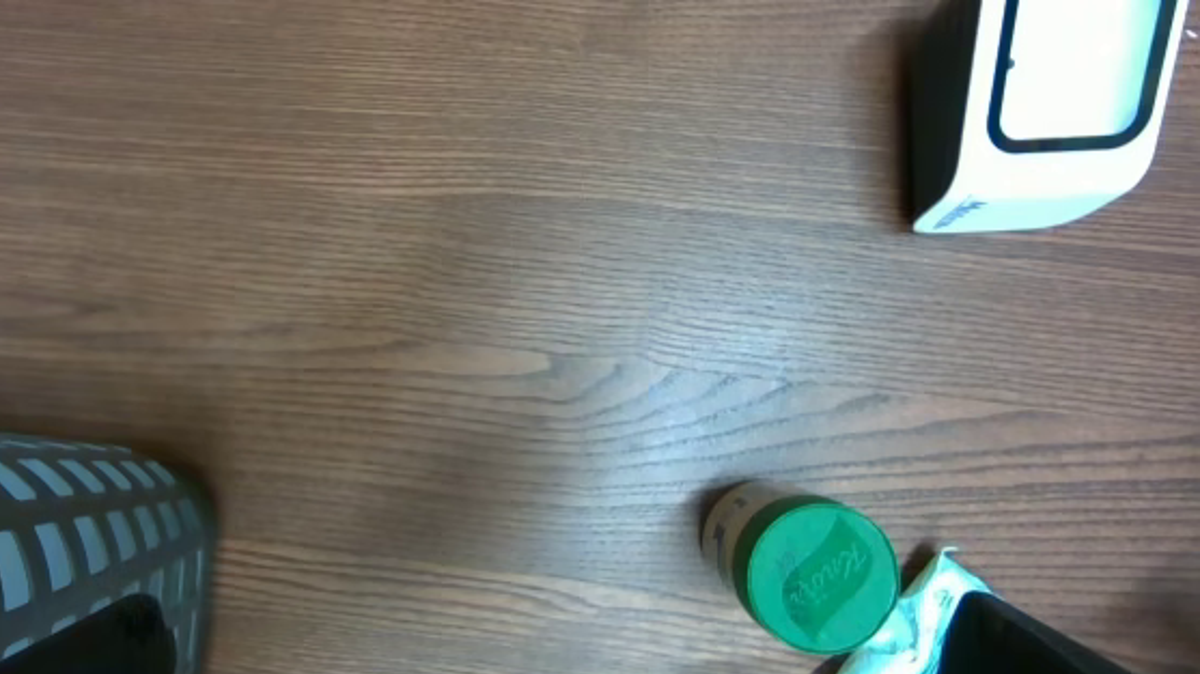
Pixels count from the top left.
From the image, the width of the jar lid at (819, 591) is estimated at 64 millimetres.
